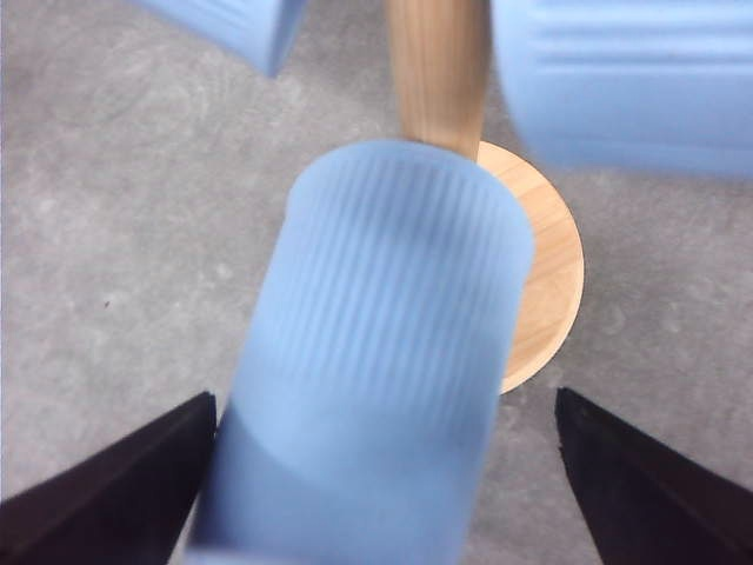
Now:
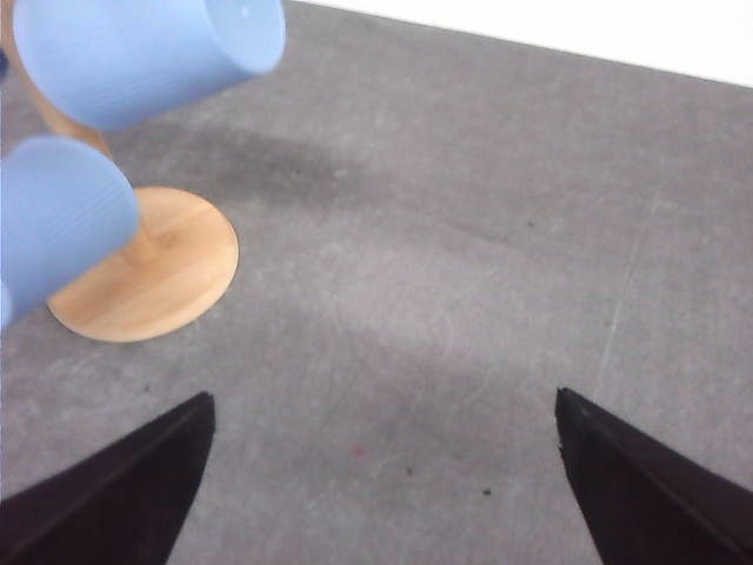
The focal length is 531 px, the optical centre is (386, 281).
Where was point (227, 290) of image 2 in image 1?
[569, 336]
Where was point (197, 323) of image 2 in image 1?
[523, 389]
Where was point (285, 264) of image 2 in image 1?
[663, 300]
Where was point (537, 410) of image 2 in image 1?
out of view
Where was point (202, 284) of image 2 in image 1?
[538, 328]
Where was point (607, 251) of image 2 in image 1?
out of view
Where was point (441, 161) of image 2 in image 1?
out of view
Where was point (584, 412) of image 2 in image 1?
on the gripper
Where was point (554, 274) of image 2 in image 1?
out of view
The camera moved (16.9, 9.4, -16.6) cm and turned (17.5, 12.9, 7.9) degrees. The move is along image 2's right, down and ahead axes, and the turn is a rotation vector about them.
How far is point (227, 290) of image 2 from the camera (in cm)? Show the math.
Match in image 1: (569, 336)
Lens distortion: small
Without the rotation = (569, 336) rotated by (-17.5, -12.9, -7.9) degrees = (468, 484)
Parallax in x = 468 - 227 = 241 px
Pixels from centre = 468 - 386 = 82 px
Depth = (focal length * move right - pixels from centre * move ahead) / parallax = (531 * 16.9 - 82 * (-16.6)) / 241 = (8973.9 - (-1361.2)) / 241 = 10335.1 / 241 = 42.9 cm
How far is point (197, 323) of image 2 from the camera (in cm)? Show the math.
Match in image 1: (523, 389)
Lens distortion: small
Without the rotation = (523, 389) rotated by (-17.5, -12.9, -7.9) degrees = (434, 553)
Parallax in x = 434 - 197 = 237 px
Pixels from centre = 434 - 386 = 48 px
Depth = (focal length * move right - pixels from centre * move ahead) / parallax = (531 * 16.9 - 48 * (-16.6)) / 237 = (8973.9 - (-796.8)) / 237 = 9770.7 / 237 = 41.2 cm
